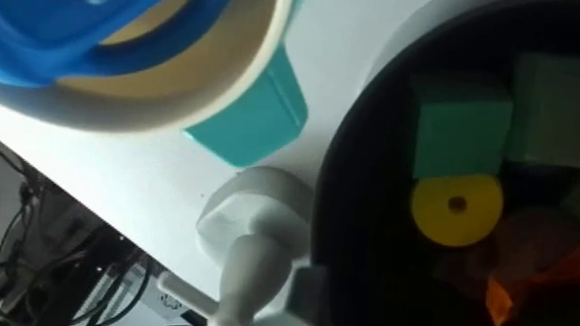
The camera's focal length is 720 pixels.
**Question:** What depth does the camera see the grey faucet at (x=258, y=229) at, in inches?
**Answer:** 12.2 in

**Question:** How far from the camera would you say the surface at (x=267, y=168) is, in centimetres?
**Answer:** 31.1 cm

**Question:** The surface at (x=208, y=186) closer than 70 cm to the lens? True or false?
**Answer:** true

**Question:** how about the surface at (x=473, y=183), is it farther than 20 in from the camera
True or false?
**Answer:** false

